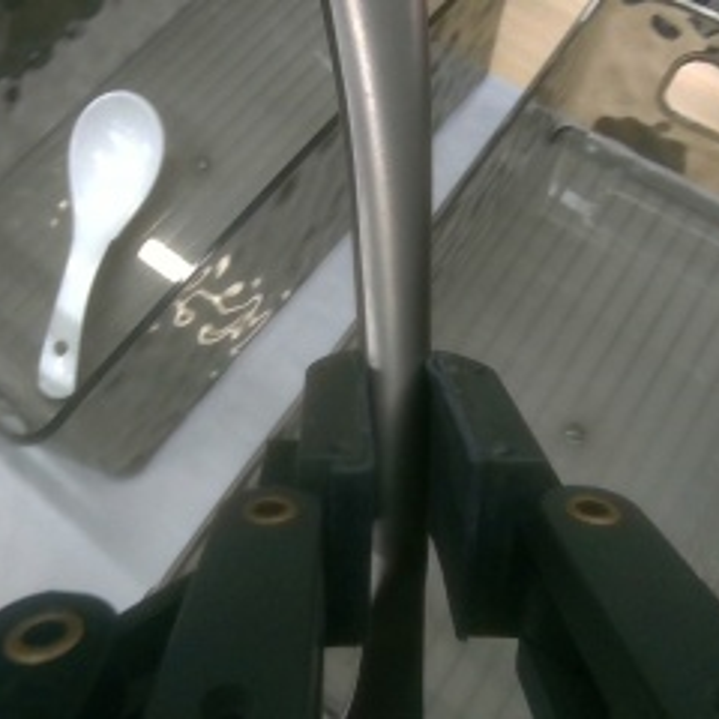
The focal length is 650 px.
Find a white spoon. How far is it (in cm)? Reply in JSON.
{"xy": [121, 139], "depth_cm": 28.1}
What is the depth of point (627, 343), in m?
0.265
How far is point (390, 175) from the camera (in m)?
0.084
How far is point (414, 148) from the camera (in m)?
0.085
